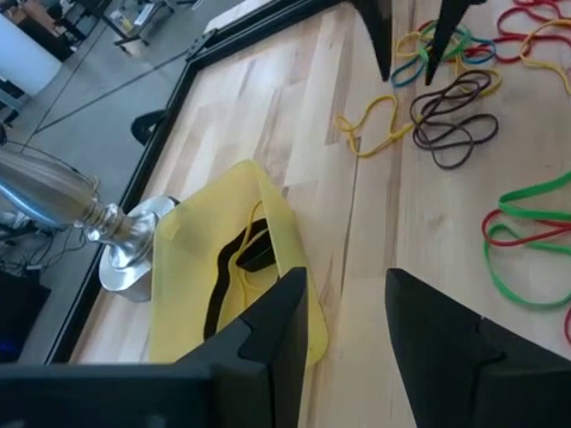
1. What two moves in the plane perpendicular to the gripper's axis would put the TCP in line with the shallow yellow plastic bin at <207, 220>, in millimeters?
left by 119 mm; down by 82 mm
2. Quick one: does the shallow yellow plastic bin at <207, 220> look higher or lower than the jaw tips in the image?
higher
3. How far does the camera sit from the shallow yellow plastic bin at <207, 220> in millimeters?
394 mm
